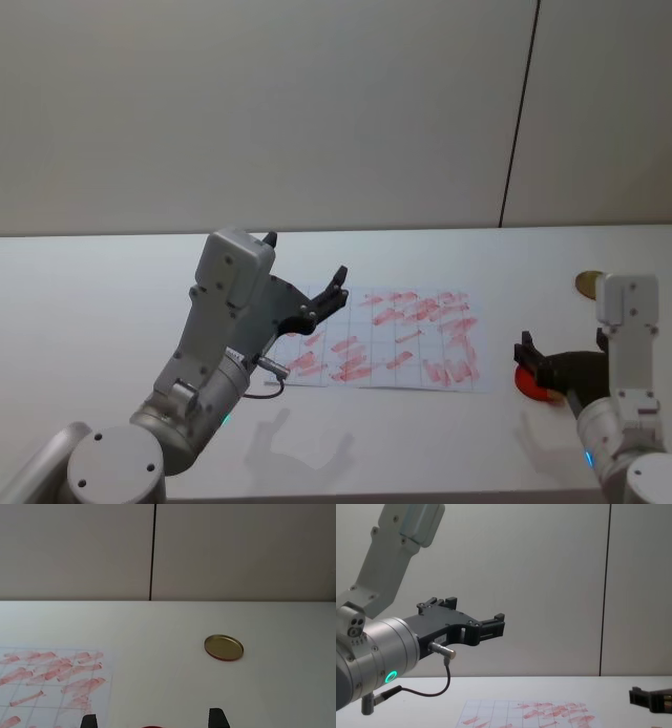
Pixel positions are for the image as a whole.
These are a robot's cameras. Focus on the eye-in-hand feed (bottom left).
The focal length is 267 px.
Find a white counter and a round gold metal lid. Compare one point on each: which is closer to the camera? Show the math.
White counter: pixel (281, 706), depth ~ 36.2 cm
Round gold metal lid: pixel (224, 647), depth ~ 44.8 cm
Comparison: 36.2 < 44.8
Answer: white counter
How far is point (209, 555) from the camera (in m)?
0.51
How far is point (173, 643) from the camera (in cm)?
45.3
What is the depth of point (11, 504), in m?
0.43
